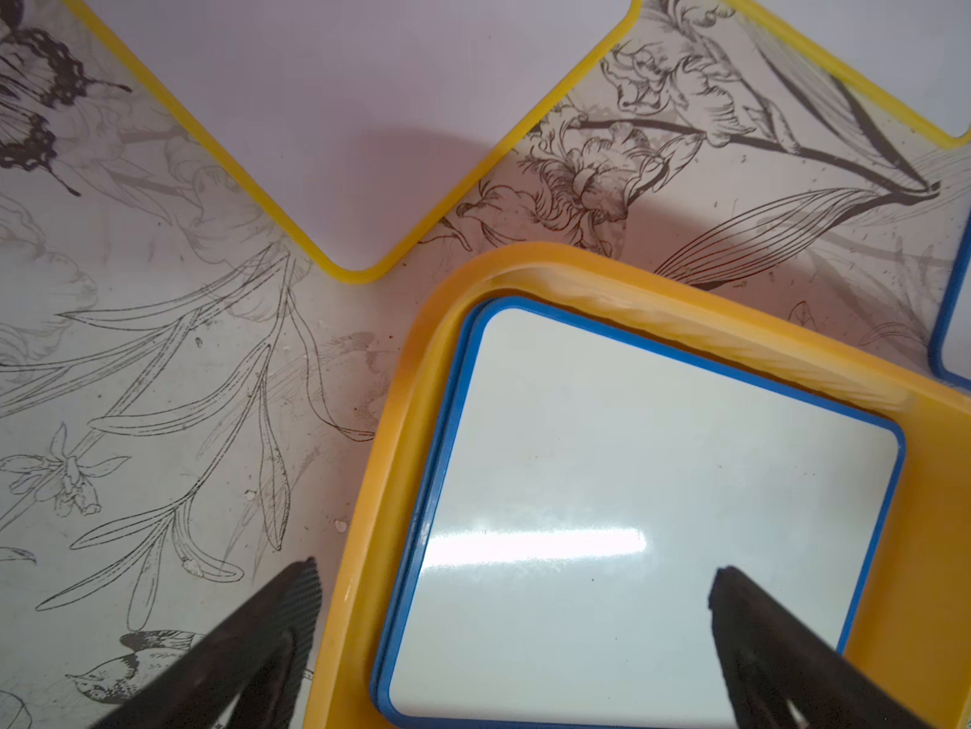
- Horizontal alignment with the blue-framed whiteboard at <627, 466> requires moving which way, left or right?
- right
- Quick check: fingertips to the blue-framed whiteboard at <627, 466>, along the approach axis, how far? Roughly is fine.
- approximately 11 centimeters
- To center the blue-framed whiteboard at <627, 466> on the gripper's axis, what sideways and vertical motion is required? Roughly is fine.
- 6 centimeters right, 6 centimeters down
